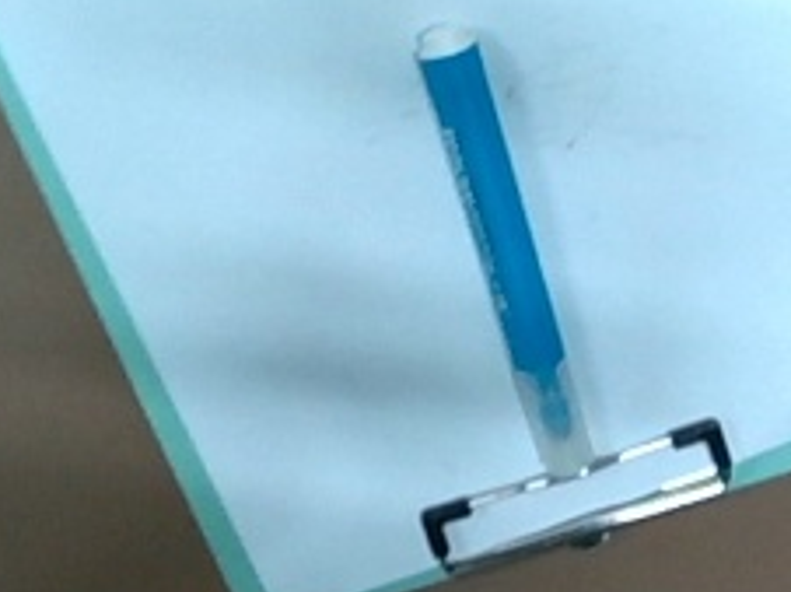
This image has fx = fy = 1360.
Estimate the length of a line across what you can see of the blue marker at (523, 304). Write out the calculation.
Real size ≈ 13.8 cm
Edges: (441, 29), (575, 475)
Size in the image = sqrt((575 - 441)^2 + (475 - 29)^2) = 466 px
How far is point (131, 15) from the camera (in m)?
0.35
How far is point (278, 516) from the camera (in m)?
0.41
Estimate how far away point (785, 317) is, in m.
0.40
